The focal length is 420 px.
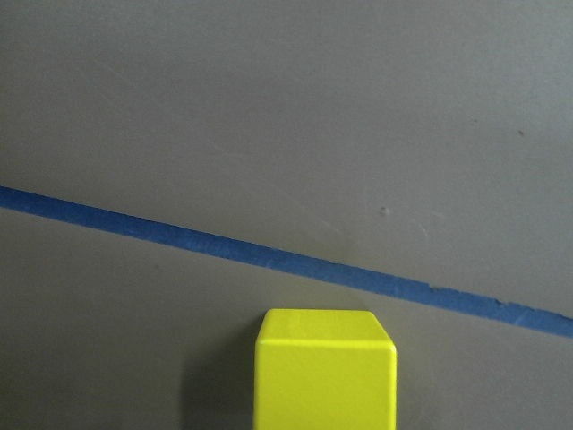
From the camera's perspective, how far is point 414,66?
7.51 inches

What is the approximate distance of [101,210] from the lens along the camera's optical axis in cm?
19.7

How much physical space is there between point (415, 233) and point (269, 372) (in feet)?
0.304

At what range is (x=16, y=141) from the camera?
198 mm

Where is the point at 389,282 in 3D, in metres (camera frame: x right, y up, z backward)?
(0.047, -0.030, -0.191)

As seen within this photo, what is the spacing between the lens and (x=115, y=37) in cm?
19.6

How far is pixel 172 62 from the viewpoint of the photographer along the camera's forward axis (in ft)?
0.641

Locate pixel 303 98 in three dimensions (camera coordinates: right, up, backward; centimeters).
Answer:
(0.7, 5.5, -19.3)

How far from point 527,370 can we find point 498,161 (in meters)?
0.096

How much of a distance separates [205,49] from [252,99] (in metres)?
0.033

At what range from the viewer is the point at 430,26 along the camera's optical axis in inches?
7.50

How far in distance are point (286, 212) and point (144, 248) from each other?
0.069 meters

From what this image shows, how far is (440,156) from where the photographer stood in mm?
190

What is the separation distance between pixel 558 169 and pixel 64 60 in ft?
0.772

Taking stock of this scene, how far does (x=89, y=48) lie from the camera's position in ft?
0.646

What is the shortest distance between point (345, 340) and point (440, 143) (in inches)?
4.02

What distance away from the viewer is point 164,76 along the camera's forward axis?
0.642 feet

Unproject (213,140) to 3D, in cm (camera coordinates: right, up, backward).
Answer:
(-3.4, 3.6, -19.5)
